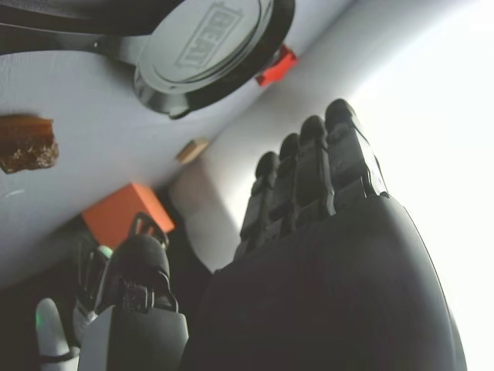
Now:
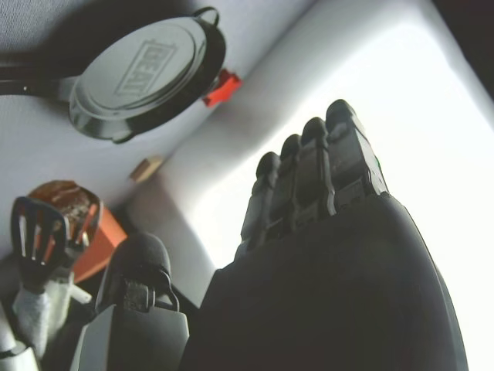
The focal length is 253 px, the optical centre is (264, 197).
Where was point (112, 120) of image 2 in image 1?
[171, 94]
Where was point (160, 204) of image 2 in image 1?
[201, 187]
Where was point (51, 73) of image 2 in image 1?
[122, 30]
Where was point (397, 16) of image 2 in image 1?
out of view
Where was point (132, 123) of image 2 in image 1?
[189, 98]
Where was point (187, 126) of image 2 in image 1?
[235, 107]
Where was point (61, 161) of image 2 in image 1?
[116, 135]
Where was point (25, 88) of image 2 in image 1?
[95, 44]
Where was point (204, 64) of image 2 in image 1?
[267, 34]
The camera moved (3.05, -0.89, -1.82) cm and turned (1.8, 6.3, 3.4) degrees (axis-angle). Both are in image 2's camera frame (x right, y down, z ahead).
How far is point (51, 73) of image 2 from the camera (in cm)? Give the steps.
Match in image 1: (122, 30)
Lens distortion: small
With the camera's turn undone = (122, 30) rotated by (-1.8, -6.3, -3.4) degrees = (76, 39)
Disparity in y = 39 - 73 = -34 px
Pixels from centre = 39 - 197 = -158 px
Depth = (focal length * move down - pixels from centre * move ahead) / disparity = (253 * (-0.89) - (-158) * (-1.82)) / (-34) = (-225.17 - 287.56) / (-34) = -512.73 / (-34) = 15.1 cm
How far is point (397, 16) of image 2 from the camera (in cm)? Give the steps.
Match in image 1: out of view, so can't triangulate
Depth by eye ~ 33.2 cm
